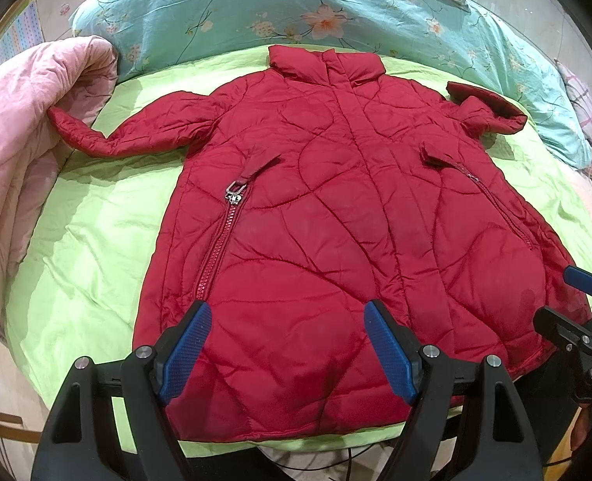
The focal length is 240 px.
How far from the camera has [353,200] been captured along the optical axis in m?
0.255

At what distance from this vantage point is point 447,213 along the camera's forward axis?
234 mm

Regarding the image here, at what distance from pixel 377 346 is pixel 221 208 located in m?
0.215

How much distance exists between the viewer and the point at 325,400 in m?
0.170

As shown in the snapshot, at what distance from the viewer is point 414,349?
75 millimetres

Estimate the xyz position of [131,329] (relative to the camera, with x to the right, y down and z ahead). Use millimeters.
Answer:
(-190, 105, 219)

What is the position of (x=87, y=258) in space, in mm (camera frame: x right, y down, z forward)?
(-308, 27, 258)

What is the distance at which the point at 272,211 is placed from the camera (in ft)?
0.824

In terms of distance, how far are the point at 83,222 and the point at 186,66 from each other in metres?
0.440

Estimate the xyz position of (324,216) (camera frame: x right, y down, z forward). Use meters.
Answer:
(0.029, -0.025, 0.247)

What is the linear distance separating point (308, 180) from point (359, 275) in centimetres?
12.2

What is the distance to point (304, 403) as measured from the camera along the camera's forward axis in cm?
16.6

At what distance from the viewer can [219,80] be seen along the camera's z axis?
0.412 m

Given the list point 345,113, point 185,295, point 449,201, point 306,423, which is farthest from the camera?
point 345,113

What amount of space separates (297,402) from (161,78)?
0.681m

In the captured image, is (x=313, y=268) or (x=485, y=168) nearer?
(x=313, y=268)

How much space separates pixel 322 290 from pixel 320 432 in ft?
0.459

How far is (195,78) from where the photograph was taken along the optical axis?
16.60 inches

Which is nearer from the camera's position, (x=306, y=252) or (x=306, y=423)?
(x=306, y=423)

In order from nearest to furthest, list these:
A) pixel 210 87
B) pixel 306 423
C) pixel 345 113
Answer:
pixel 306 423
pixel 345 113
pixel 210 87

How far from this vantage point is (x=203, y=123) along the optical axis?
315 millimetres

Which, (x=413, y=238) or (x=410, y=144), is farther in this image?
(x=410, y=144)

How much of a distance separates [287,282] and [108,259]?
25.3 centimetres
